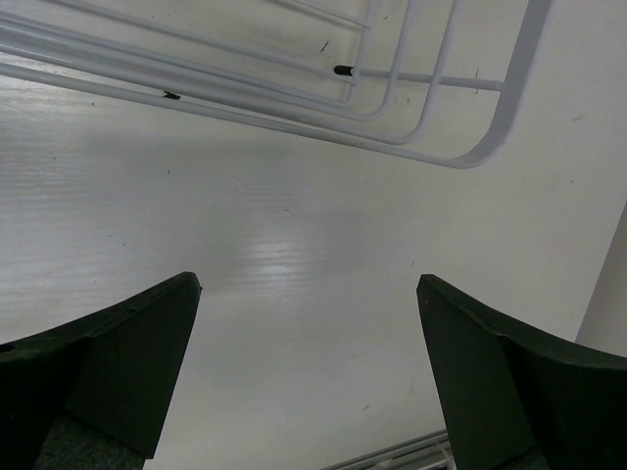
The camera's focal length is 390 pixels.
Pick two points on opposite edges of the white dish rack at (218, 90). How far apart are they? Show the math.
Actual span ≈ 20.0 cm
Opposite edges: (48, 84), (525, 84)
Span in the image = 525 - 48 = 477 px
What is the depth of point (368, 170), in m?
0.254
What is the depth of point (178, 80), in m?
0.192
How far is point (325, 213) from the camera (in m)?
0.253
